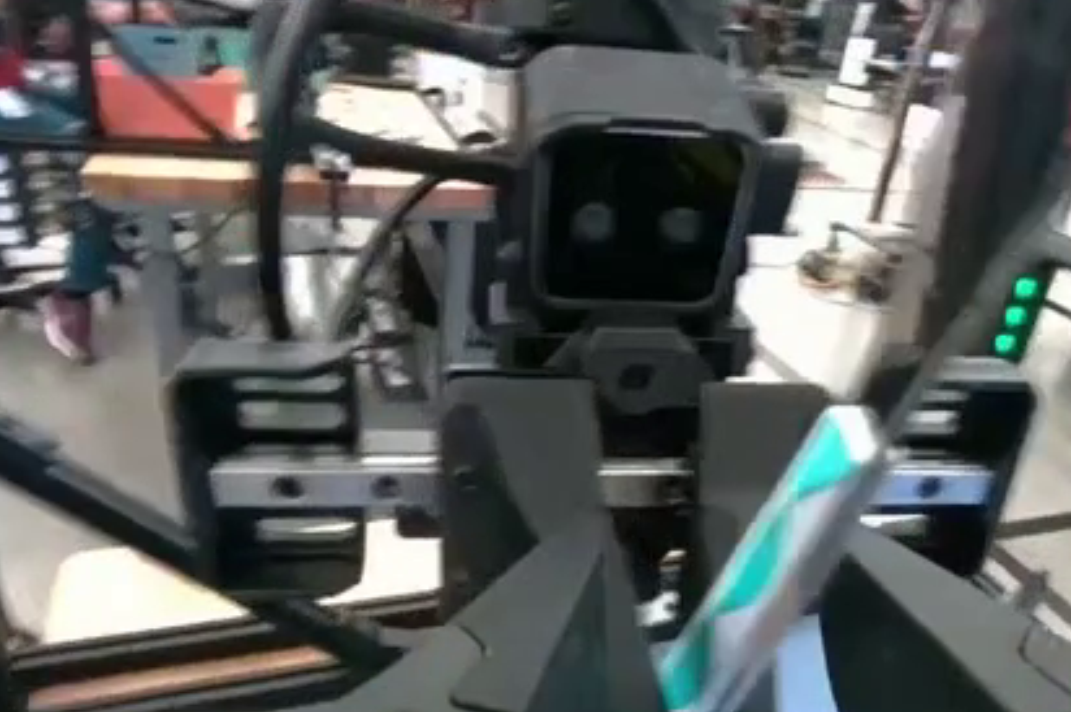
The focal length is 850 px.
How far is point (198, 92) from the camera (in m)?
1.85
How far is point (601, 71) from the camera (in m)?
0.19
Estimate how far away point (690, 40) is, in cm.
20.9
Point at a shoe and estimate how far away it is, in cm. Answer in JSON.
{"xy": [68, 310], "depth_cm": 244.6}
